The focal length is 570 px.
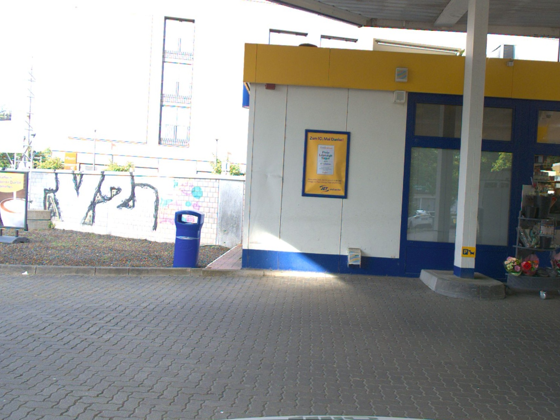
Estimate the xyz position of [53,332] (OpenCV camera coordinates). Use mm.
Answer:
(-2341, 1209, 5955)

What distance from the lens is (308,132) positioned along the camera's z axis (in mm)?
9224

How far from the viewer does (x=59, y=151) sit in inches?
1511

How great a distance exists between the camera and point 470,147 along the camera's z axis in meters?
8.25

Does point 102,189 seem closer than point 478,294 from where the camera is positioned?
No

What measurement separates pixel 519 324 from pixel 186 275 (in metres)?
5.16

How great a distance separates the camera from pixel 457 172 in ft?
30.1

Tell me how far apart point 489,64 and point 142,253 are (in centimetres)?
747

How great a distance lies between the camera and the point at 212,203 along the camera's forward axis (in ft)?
47.1

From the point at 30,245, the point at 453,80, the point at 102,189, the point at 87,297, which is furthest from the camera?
the point at 102,189

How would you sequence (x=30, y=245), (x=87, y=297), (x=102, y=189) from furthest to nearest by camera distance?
(x=102, y=189) → (x=30, y=245) → (x=87, y=297)

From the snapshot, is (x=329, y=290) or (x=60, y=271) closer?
(x=329, y=290)

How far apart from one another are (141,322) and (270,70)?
4.57 metres

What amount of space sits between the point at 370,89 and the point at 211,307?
430 cm

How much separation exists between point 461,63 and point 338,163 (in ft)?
8.25

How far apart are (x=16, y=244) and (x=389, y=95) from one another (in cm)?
863

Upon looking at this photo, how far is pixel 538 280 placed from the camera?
7.96m

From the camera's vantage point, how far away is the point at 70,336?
579 cm

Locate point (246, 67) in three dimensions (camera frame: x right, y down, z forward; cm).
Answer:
(-53, -219, 912)

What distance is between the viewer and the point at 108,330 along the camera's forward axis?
607 centimetres

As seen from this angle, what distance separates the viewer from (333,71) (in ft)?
29.8

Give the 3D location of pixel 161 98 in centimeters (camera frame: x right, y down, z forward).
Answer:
(-825, -740, 3958)

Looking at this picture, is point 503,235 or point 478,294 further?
point 503,235
